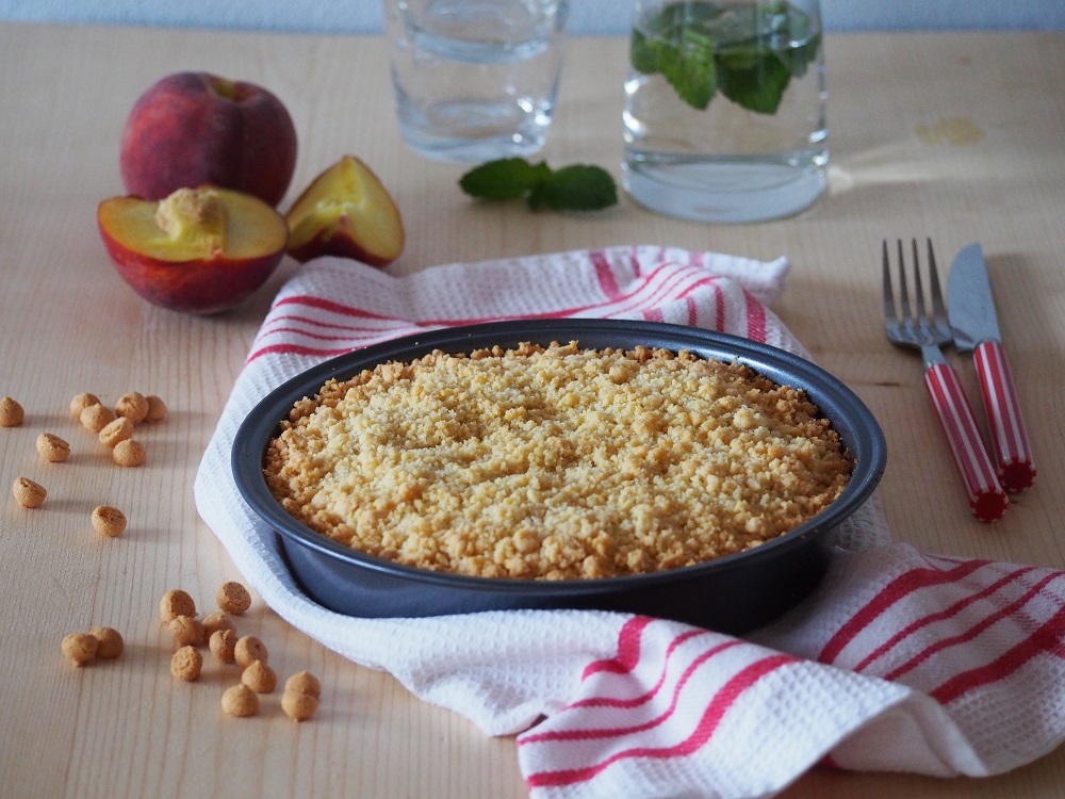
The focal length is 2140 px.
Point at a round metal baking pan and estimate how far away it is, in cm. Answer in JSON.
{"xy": [658, 591], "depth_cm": 74.7}
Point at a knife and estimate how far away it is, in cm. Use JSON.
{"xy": [989, 363], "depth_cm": 93.9}
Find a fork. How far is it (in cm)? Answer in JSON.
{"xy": [941, 377], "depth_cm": 93.6}
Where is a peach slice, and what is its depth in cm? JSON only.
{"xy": [193, 246], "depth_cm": 99.3}
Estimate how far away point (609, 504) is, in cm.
78.3
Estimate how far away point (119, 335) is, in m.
1.01
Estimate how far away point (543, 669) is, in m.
0.76
